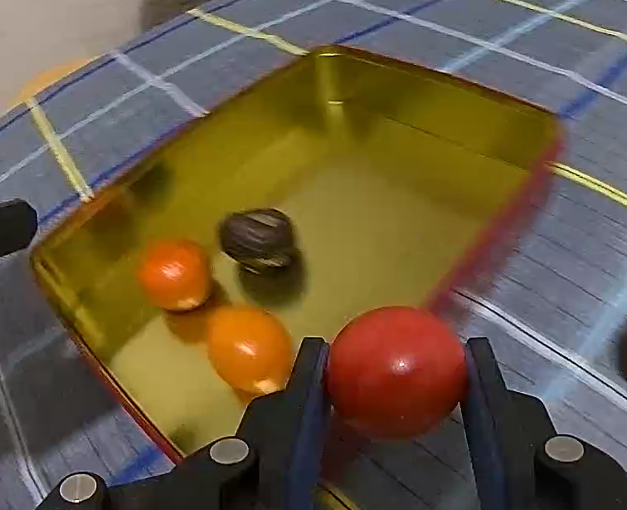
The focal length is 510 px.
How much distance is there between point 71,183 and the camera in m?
0.36

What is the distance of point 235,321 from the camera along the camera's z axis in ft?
0.69

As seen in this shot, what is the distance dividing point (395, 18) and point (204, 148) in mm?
264

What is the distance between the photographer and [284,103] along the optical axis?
1.070 feet

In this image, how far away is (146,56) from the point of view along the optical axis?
0.49m

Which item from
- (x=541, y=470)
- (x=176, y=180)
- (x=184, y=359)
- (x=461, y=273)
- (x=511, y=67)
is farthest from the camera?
(x=511, y=67)

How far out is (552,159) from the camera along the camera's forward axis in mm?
223

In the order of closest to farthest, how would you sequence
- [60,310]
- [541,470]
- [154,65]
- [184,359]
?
[541,470] < [60,310] < [184,359] < [154,65]

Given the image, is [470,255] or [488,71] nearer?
[470,255]

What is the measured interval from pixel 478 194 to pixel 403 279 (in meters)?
0.07

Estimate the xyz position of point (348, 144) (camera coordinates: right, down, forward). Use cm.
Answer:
(2.2, -7.1, 32.4)

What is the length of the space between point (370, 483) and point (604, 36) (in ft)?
1.40

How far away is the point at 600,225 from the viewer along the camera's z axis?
9.64 inches

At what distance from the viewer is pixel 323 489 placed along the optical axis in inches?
7.38

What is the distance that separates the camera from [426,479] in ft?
0.60

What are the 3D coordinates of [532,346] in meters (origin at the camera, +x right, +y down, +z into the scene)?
(0.096, 0.042, 0.209)

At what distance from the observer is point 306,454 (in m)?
0.09

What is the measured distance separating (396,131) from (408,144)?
0.02 meters

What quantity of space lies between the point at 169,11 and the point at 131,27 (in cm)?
15.3

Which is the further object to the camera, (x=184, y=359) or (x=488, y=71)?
(x=488, y=71)

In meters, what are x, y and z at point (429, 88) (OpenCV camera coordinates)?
(0.068, -0.100, 0.289)

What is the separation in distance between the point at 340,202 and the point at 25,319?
206 mm

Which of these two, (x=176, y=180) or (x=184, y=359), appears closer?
(x=184, y=359)
